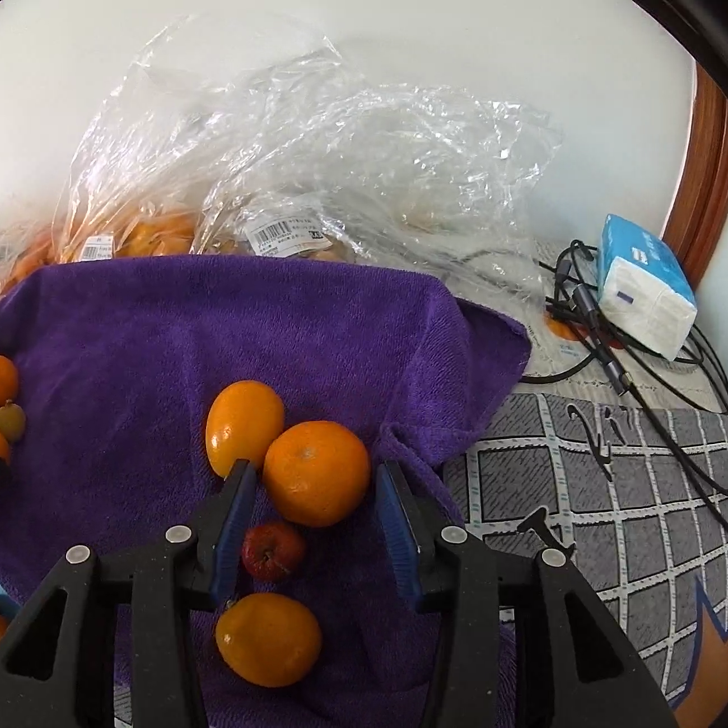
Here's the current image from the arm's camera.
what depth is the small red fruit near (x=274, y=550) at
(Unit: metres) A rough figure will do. 0.11 metres
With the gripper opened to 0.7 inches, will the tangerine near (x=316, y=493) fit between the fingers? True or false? false
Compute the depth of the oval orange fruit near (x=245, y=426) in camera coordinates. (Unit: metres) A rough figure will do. 0.13 metres
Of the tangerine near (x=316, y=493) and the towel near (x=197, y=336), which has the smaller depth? the tangerine
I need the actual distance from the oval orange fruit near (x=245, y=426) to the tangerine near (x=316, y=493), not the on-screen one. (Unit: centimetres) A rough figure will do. 4 centimetres
